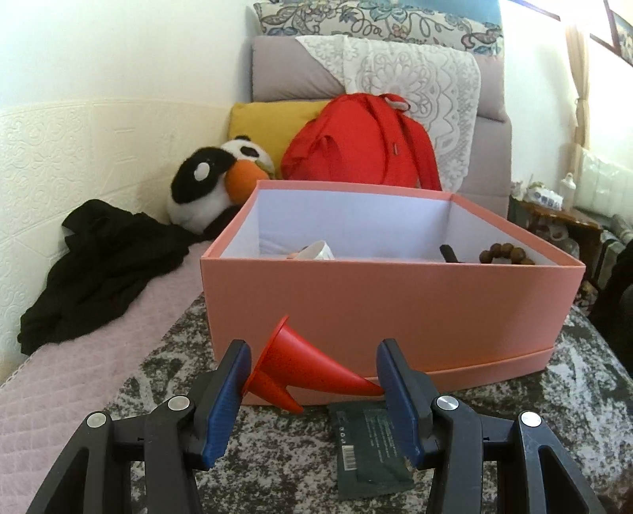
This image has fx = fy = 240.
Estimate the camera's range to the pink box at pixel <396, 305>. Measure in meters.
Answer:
Approximately 0.16 m.
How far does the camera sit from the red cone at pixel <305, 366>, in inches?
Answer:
About 4 in from the camera.
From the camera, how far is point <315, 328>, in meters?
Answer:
Its depth is about 0.16 m.
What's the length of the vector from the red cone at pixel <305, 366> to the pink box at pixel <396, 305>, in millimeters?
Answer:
Estimated: 91 mm.
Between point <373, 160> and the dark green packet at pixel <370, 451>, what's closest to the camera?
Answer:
I'd say the dark green packet at pixel <370, 451>.
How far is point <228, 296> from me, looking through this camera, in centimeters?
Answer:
Roughly 15 cm from the viewpoint.
